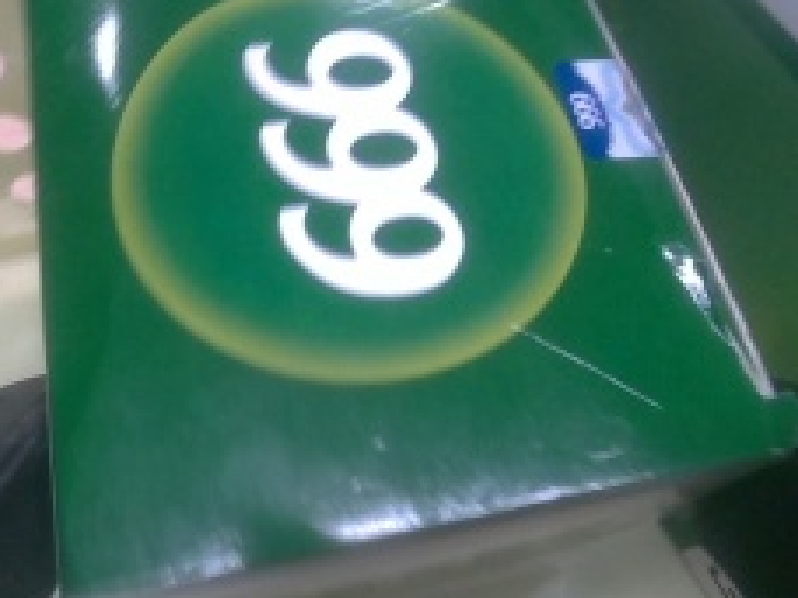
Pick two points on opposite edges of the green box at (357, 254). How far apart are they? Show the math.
Actual span ~ 6.5 cm
Opposite edges: (44, 277), (693, 230)
Apparent span = sqrt((693 - 44)**2 + (277 - 230)**2) = 651 px
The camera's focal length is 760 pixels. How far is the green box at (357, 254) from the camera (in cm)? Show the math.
Distance = focal length * actual span / apparent span = 760 * 6.5 / 651 = 7.6 cm
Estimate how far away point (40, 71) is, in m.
0.083
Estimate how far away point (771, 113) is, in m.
0.088
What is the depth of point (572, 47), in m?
0.085
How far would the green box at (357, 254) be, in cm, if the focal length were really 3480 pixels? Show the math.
Distance = focal length * actual span / apparent span = 3480 * 6.5 / 651 = 34.7 cm
